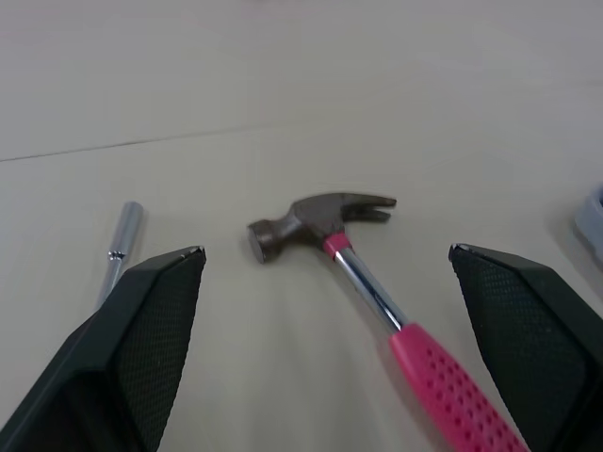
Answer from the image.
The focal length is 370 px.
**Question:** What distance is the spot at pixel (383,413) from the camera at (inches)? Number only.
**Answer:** 5.2

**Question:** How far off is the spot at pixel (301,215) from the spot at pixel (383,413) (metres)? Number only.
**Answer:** 0.089

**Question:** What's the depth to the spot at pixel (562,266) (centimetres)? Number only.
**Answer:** 16.8

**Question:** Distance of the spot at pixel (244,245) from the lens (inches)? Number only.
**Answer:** 6.8

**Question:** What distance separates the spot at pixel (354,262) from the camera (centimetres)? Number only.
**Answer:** 16.3

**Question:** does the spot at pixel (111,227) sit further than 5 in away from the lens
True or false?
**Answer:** true

